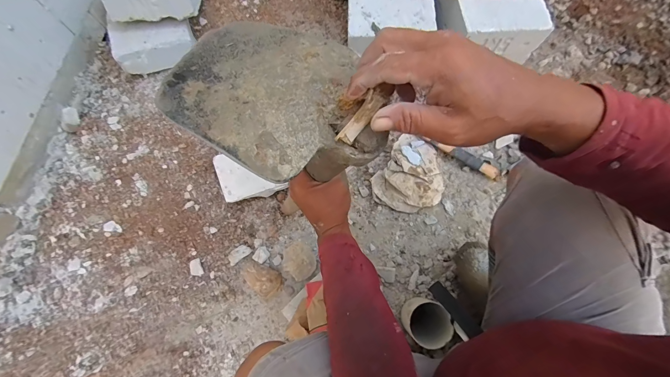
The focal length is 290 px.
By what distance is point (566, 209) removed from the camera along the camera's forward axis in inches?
13.19

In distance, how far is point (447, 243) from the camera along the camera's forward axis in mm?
756

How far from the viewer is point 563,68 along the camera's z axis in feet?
2.57

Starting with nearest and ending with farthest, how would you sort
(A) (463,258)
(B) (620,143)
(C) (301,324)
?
(B) (620,143) < (C) (301,324) < (A) (463,258)

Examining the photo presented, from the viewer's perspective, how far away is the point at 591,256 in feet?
1.11

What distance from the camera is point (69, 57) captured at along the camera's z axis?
0.85 meters

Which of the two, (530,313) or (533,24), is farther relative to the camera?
(533,24)

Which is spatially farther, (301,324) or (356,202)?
(356,202)

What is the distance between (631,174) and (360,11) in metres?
0.62

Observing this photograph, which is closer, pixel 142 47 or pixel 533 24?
pixel 533 24

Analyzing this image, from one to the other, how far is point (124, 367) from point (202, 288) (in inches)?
8.60

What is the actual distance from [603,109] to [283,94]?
25.8cm

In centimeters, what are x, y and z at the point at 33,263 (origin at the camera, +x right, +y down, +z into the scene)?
(-73.7, 18.5, 70.4)

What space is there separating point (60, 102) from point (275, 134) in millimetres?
952

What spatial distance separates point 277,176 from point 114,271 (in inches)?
26.84

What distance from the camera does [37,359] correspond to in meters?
0.62

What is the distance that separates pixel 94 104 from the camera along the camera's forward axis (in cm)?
80.8

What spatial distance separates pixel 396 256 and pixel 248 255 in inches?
15.55

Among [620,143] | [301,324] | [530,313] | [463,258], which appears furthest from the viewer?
[463,258]

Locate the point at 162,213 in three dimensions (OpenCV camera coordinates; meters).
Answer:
(-0.454, 0.067, 0.753)

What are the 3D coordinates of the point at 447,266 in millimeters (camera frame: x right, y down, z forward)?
(284, 197, 718)

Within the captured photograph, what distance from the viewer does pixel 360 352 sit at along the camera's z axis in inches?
12.64

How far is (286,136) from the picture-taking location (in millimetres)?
262
